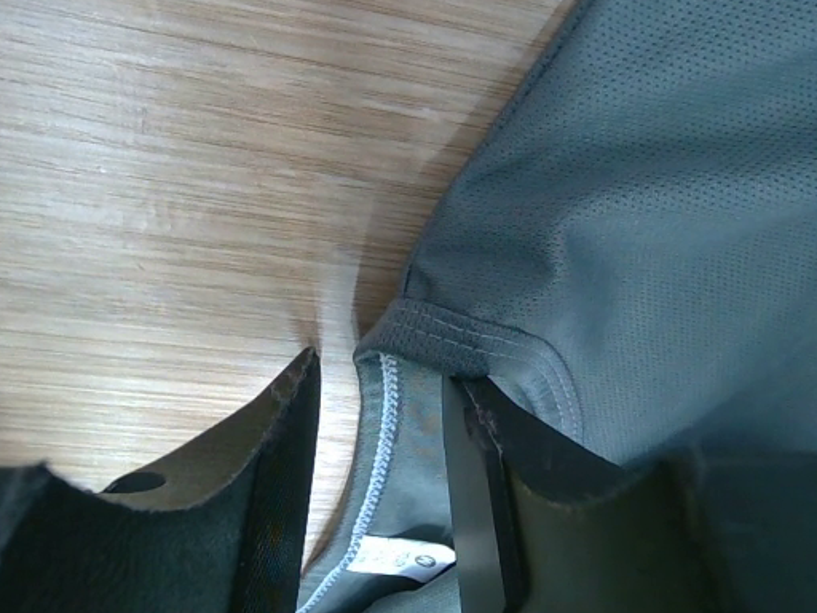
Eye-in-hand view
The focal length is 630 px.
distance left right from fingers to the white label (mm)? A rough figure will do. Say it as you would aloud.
right: nine millimetres
